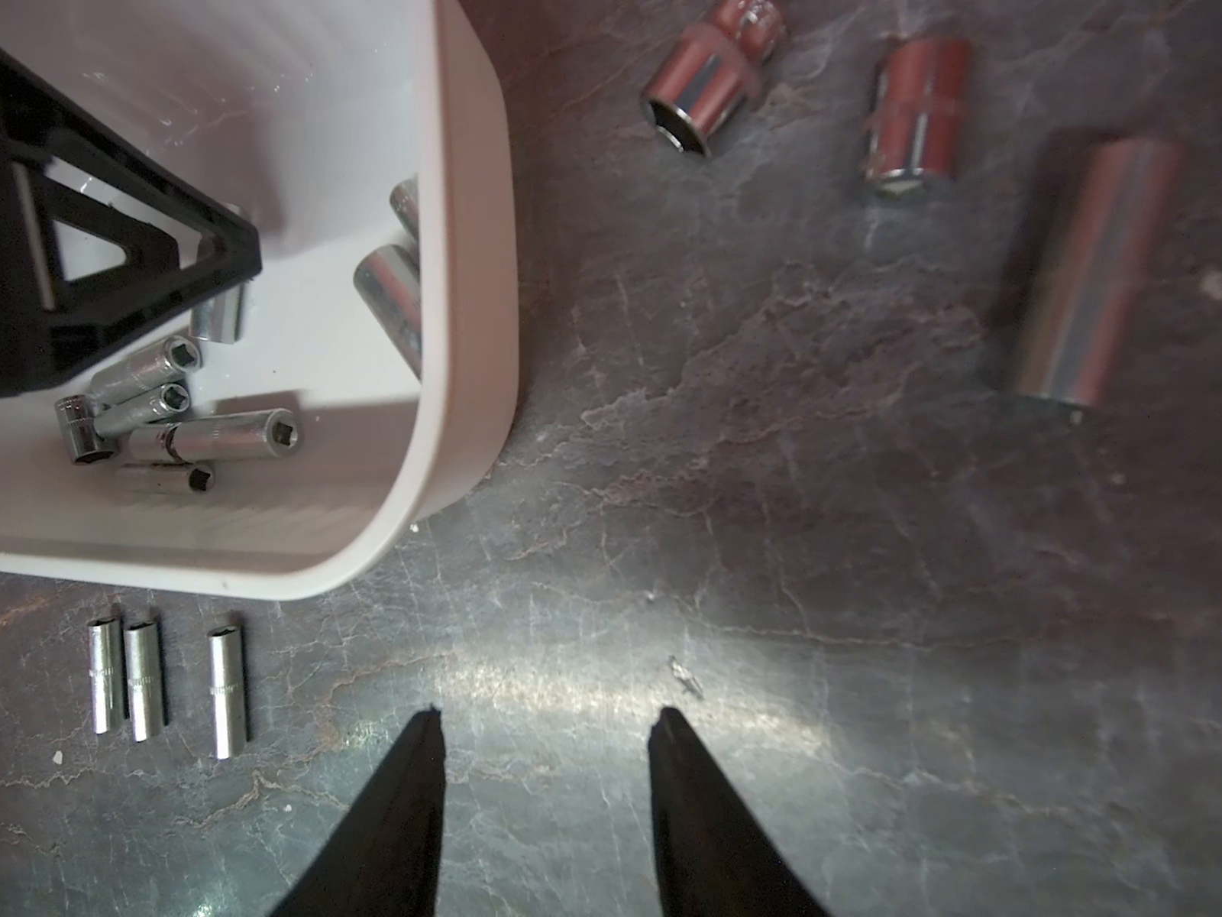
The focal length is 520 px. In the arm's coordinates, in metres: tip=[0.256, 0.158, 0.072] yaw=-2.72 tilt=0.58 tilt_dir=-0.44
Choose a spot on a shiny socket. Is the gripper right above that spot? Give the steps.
Shiny socket: pixel (388, 275)
Where the gripper would land: (625, 629)
Error right in the image ≈ -0.069 m
Error up in the image ≈ 0.098 m
Image right, in the arm's axes = (cos(yaw), sin(yaw)) = (cos(-2.72), sin(-2.72)) = (-0.912, -0.409)
Image up, in the arm's axes = (-sin(yaw), cos(yaw)) = (0.409, -0.912)
Move = error right * image right + error up * image up = -0.069 * (-0.912, -0.409) + 0.098 * (0.409, -0.912) = (0.103, -0.061) m
New position = tip + move = (0.256, 0.158) + (0.103, -0.061) = (0.359, 0.097) m
Distance to move = sqrt(0.103^2 + (-0.061)^2) = 0.120 m
Lined up (within 0.02 m)? 0.120 >= 0.02, so no
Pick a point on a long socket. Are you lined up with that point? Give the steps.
Long socket: pixel (143, 644)
Where the gripper would land: (625, 629)
Error right in the image ≈ -0.210 m
Error up in the image ≈ -0.034 m
Image right, in the arm's axes = (cos(yaw), sin(yaw)) = (cos(-2.72), sin(-2.72)) = (-0.912, -0.409)
Image up, in the arm's axes = (-sin(yaw), cos(yaw)) = (0.409, -0.912)
Move = error right * image right + error up * image up = -0.210 * (-0.912, -0.409) + (-0.034) * (0.409, -0.912) = (0.178, 0.117) m
New position = tip + move = (0.256, 0.158) + (0.178, 0.117) = (0.434, 0.275) m
Distance to move = sqrt(0.178^2 + 0.117^2) = 0.213 m
Lined up (within 0.02 m)? 0.213 >= 0.02, so no
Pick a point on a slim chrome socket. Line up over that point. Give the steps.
Slim chrome socket: pixel (224, 641)
Where the gripper would land: (625, 629)
Error right in the image ≈ -0.158 m
Error up in the image ≈ -0.025 m
Image right, in the arm's axes = (cos(yaw), sin(yaw)) = (cos(-2.72), sin(-2.72)) = (-0.912, -0.409)
Image up, in the arm's axes = (-sin(yaw), cos(yaw)) = (0.409, -0.912)
Move = error right * image right + error up * image up = -0.158 * (-0.912, -0.409) + (-0.025) * (0.409, -0.912) = (0.134, 0.087) m
New position = tip + move = (0.256, 0.158) + (0.134, 0.087) = (0.390, 0.245) m
Distance to move = sqrt(0.134^2 + 0.087^2) = 0.160 m
Lined up already (within 0.02 m)? 0.160 >= 0.02, so no
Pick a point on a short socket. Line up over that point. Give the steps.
Short socket: pixel (159, 364)
Where the gripper would land: (625, 629)
Error right in the image ≈ -0.179 m
Error up in the image ≈ 0.077 m
Image right, in the arm's axes = (cos(yaw), sin(yaw)) = (cos(-2.72), sin(-2.72)) = (-0.912, -0.409)
Image up, in the arm's axes = (-sin(yaw), cos(yaw)) = (0.409, -0.912)
Move = error right * image right + error up * image up = -0.179 * (-0.912, -0.409) + 0.077 * (0.409, -0.912) = (0.195, 0.003) m
New position = tip + move = (0.256, 0.158) + (0.195, 0.003) = (0.451, 0.161) m
Distance to move = sqrt(0.195^2 + 0.003^2) = 0.195 m
Lined up already (within 0.02 m)? 0.195 >= 0.02, so no
